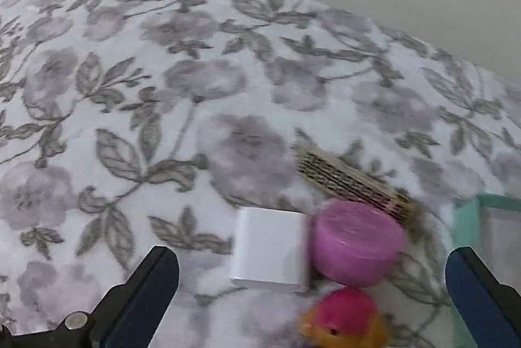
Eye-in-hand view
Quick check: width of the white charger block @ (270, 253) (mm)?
40 millimetres

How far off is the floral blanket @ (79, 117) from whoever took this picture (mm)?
219 millimetres

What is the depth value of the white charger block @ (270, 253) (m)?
0.172 metres

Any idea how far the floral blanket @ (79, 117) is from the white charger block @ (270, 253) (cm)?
18.6 centimetres

